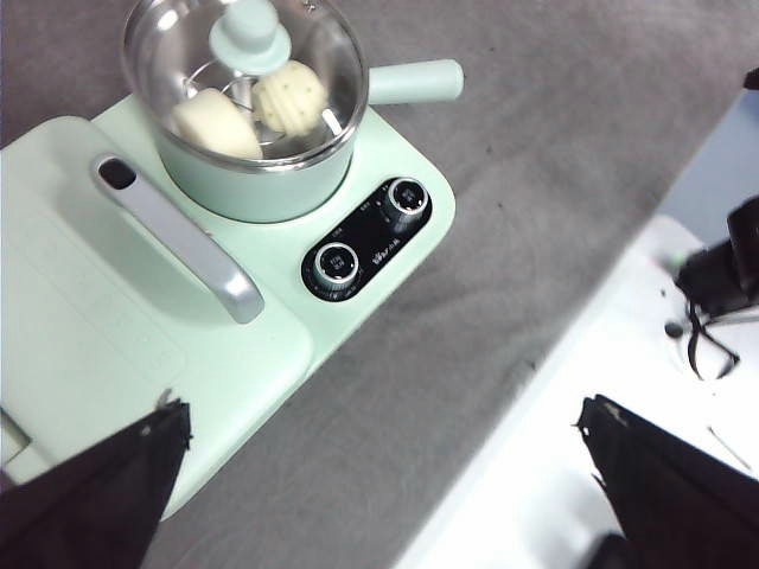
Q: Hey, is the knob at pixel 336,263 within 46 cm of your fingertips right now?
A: yes
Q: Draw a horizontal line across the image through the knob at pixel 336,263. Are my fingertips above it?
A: no
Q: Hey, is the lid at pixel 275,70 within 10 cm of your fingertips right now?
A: no
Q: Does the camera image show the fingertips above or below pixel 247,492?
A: above
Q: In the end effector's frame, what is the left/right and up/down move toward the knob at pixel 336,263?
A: 4.0 cm left, 5.5 cm down
